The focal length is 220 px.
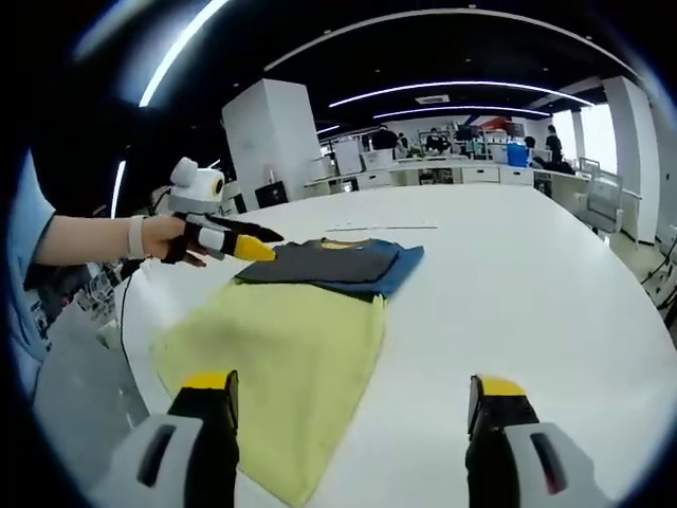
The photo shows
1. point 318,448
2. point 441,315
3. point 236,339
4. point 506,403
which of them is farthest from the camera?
point 236,339

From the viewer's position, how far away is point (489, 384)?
3.12 inches

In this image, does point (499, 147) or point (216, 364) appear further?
point (499, 147)

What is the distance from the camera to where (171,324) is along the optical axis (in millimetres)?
329

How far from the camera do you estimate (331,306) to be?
11.40 inches

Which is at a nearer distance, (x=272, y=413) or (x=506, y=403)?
(x=506, y=403)

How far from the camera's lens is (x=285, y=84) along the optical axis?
2.320m

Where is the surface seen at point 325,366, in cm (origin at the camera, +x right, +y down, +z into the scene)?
(-2.4, 9.3, 20.2)

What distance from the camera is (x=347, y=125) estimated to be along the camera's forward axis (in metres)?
5.497

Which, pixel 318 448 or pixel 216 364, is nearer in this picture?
pixel 318 448

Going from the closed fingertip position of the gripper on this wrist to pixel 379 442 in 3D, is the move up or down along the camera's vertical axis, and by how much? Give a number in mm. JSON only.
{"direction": "down", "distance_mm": 70}

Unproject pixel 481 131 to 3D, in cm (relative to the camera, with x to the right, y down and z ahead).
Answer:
(345.2, -364.6, 425.6)

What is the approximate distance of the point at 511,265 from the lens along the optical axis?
27.9 centimetres

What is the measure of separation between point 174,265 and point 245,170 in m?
2.633

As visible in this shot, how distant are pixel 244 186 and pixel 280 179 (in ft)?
2.444

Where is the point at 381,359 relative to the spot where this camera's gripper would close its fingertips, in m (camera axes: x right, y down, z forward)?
(0.019, 0.029, 0.073)

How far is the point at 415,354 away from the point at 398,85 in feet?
17.206

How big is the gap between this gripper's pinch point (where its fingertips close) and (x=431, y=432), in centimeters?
7.9

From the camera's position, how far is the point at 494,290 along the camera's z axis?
243mm

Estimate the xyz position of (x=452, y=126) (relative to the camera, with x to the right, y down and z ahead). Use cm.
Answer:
(289.0, -408.7, 486.9)

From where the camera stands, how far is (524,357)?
5.89 inches

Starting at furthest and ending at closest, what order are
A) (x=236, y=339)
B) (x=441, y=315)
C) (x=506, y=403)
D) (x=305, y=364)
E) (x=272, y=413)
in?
(x=236, y=339) → (x=441, y=315) → (x=305, y=364) → (x=272, y=413) → (x=506, y=403)

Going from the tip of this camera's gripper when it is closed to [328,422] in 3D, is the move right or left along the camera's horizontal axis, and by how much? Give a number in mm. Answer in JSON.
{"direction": "left", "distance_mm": 28}

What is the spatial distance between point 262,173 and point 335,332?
10.149 ft

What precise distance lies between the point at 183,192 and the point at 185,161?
1.68 inches

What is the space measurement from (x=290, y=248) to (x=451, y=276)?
36.2 centimetres

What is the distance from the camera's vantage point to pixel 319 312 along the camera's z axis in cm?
28.3
